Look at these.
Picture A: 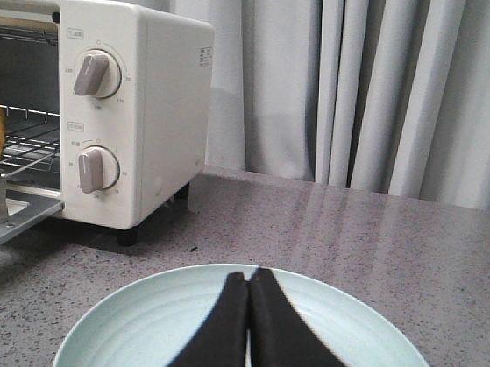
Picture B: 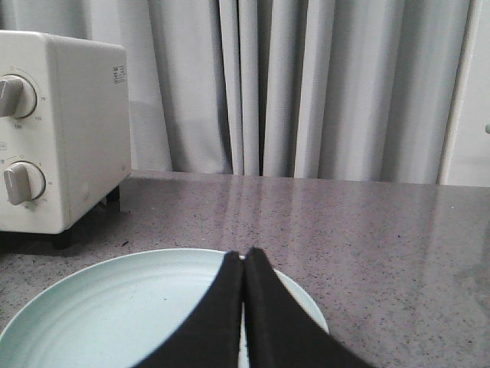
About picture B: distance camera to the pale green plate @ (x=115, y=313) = 281 millimeters
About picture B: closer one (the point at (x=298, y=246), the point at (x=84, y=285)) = The point at (x=84, y=285)
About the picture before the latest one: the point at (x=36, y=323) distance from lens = 285 millimeters
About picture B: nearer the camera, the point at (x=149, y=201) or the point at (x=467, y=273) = The point at (x=467, y=273)
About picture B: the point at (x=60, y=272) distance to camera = 344 millimeters
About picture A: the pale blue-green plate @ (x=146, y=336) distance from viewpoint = 272 millimeters
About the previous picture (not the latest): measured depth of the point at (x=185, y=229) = 451 millimeters
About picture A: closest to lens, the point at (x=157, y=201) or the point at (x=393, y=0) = The point at (x=157, y=201)
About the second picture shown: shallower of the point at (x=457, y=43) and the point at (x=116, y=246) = The point at (x=116, y=246)
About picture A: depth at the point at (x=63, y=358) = 221 millimeters
